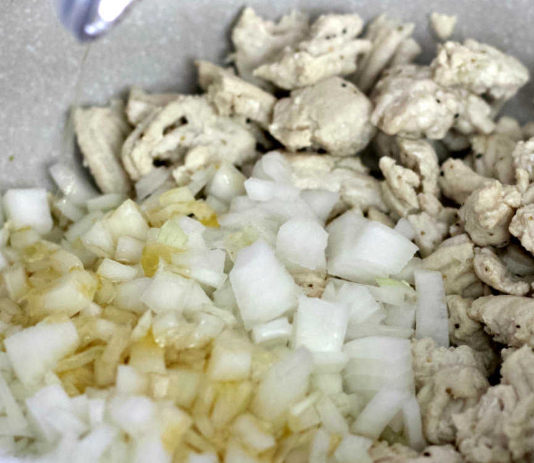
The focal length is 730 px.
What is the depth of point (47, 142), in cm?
17.1
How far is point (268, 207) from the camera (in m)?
0.158
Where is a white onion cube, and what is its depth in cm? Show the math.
Location: (262, 285)
Endpoints: (253, 244), (268, 321)
Span in pixels = sqrt((268 - 253)^2 + (321 - 244)^2) = 78 px
Physical span: about 1.5 cm
Depth = focal length * physical span / span in pixels = 730 * 1.5 / 78 = 14.0 cm
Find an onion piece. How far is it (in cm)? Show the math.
Location: (431, 307)
Endpoints: (426, 270), (438, 345)
Span in pixels = sqrt((438 - 426)^2 + (345 - 270)^2) = 76 px
Physical span: about 1.5 cm
Depth = focal length * physical span / span in pixels = 730 * 1.5 / 76 = 14.4 cm
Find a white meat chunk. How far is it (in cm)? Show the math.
Location: (186, 139)
Endpoints: (123, 146), (249, 133)
Span in pixels = sqrt((249 - 123)^2 + (146 - 133)^2) = 127 px
Physical span: about 3.0 cm
Depth = focal length * physical span / span in pixels = 730 * 3.0 / 127 = 17.2 cm
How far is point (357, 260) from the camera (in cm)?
14.8
